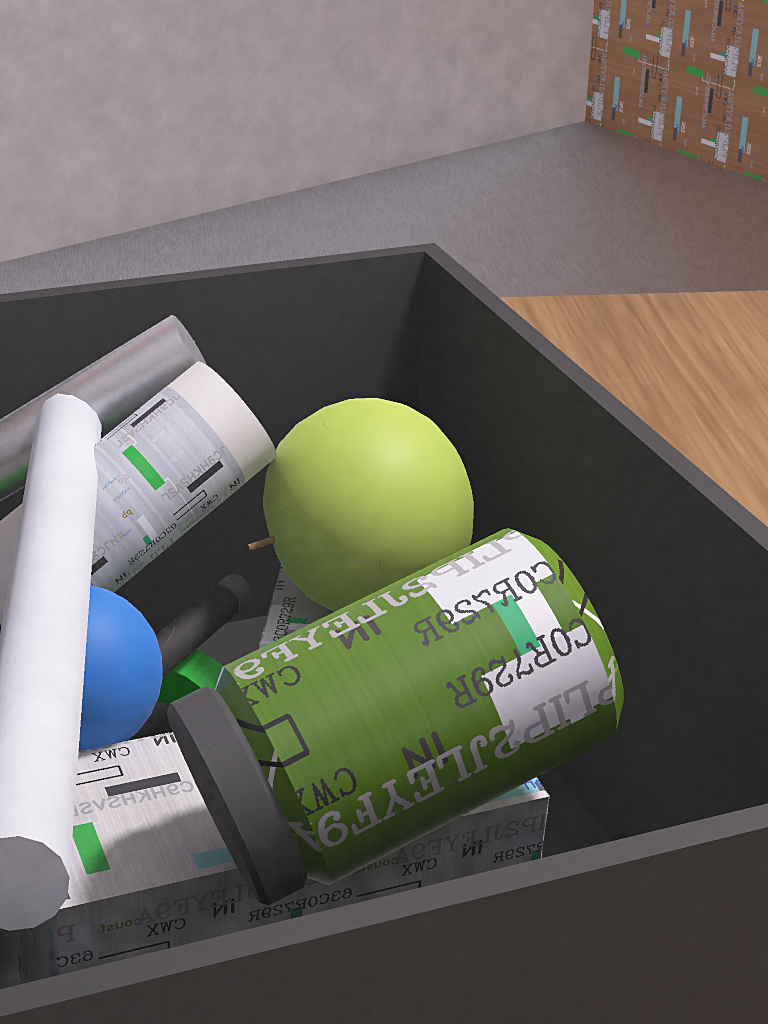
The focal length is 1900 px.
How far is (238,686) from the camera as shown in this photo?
527mm

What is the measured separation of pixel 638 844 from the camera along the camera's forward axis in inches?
18.03

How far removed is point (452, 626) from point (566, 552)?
0.20m

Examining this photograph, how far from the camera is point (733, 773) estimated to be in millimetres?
629

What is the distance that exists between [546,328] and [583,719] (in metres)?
0.66

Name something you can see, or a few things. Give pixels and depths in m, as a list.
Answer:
- jar (399,713): 0.519 m

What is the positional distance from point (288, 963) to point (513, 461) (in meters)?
0.36

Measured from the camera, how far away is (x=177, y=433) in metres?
0.68

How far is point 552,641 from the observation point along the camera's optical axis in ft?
1.73

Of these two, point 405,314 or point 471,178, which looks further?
point 471,178

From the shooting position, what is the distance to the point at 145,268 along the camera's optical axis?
3226 millimetres

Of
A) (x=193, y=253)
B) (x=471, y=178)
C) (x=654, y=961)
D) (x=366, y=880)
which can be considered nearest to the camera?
(x=654, y=961)

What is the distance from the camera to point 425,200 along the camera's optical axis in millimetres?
3569

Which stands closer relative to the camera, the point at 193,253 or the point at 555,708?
the point at 555,708

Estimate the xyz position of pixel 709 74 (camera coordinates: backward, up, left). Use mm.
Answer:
(-3744, 862, -641)

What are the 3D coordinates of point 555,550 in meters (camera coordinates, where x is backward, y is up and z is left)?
(-0.732, -0.015, -0.066)

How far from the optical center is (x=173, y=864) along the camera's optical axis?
564 millimetres

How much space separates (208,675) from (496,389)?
0.16 meters
